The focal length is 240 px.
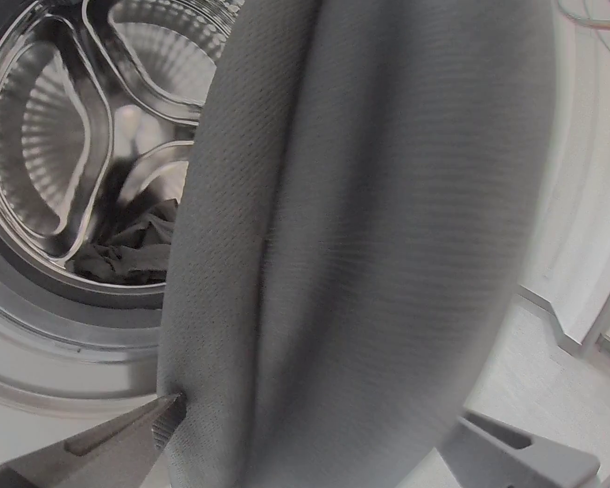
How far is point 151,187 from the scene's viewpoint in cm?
36.2

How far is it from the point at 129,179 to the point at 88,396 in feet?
1.038

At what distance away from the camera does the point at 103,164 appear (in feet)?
0.938

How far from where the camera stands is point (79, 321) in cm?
12.1

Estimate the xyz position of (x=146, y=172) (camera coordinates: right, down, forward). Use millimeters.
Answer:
(-251, -121, 342)

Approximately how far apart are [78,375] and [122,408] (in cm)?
5.4

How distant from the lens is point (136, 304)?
0.188 metres

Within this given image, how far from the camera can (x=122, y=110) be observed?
27.7cm

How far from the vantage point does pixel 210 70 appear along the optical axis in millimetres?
365

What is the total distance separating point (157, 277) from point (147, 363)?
0.083 meters

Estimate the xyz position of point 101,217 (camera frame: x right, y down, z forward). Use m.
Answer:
(-0.326, -0.052, 0.320)

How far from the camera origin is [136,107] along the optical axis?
290 millimetres

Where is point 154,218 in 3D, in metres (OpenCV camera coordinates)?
(-0.157, -0.030, 0.230)

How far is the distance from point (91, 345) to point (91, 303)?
0.053m

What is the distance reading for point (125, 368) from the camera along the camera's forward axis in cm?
14.9

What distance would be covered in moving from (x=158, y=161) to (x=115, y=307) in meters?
0.268

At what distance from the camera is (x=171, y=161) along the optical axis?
1.194 feet

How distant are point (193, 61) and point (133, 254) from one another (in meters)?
0.351
